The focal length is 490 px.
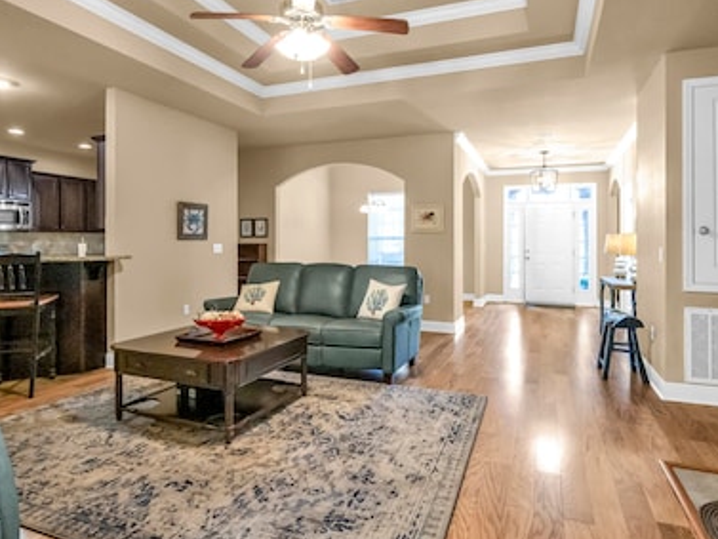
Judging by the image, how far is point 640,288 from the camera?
4575 millimetres

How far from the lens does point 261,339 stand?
10.9ft

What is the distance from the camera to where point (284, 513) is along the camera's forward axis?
213 cm

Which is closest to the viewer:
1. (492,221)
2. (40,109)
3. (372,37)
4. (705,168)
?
(705,168)

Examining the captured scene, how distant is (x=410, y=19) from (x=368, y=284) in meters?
2.36

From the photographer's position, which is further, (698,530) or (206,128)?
(206,128)

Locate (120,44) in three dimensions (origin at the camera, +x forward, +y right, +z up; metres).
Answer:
(3.74, -1.86, 1.76)

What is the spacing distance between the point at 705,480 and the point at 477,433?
3.78 ft

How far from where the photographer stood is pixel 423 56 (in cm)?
454

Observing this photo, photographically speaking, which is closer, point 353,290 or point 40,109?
point 353,290

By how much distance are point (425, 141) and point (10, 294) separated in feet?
16.2

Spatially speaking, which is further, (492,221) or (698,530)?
(492,221)

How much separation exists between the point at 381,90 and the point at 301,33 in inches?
90.3

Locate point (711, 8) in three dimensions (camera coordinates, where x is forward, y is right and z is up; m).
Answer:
(3.00, 2.22, 1.65)

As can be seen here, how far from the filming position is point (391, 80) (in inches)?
194

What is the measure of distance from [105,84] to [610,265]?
27.6 ft

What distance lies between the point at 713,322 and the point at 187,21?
468cm

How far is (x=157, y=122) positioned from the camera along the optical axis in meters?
5.05

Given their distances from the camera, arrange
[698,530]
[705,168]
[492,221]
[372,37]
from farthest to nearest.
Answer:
[492,221]
[372,37]
[705,168]
[698,530]

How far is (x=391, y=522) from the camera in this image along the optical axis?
205cm

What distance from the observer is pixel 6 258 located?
12.0ft

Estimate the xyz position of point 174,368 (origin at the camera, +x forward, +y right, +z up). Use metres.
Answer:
(2.87, -1.08, -0.57)

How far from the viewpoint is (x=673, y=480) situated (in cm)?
242
